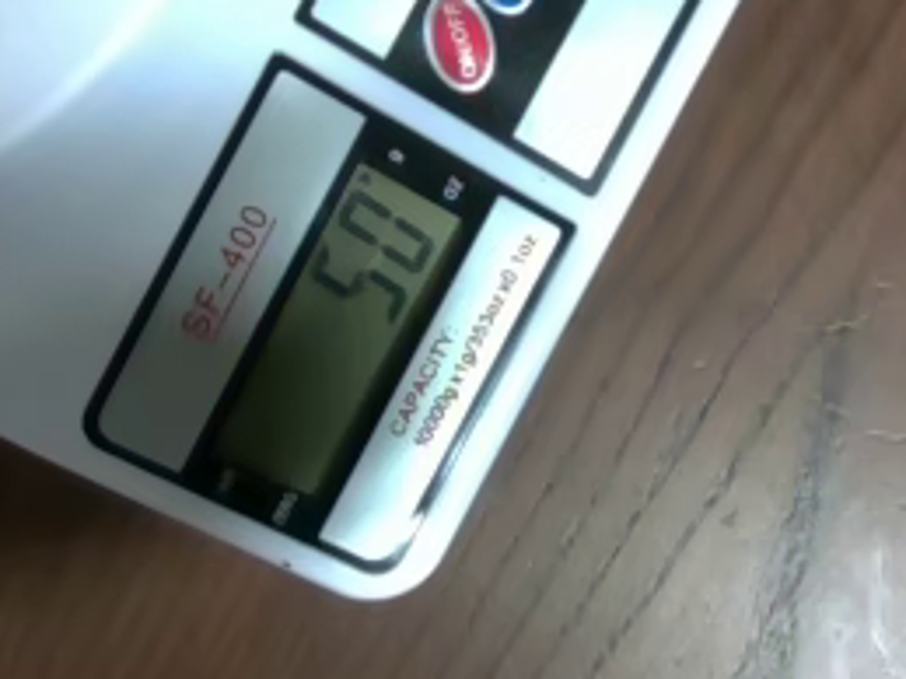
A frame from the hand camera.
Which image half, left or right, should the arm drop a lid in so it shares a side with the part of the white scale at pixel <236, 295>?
left

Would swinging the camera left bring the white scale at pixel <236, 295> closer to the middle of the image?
yes

